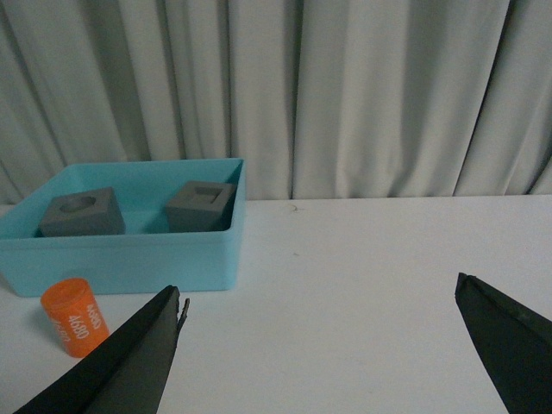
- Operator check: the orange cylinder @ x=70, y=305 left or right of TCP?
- Looks like left.
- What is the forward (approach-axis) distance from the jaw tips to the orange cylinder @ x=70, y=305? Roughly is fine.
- The orange cylinder @ x=70, y=305 is 7 inches ahead.
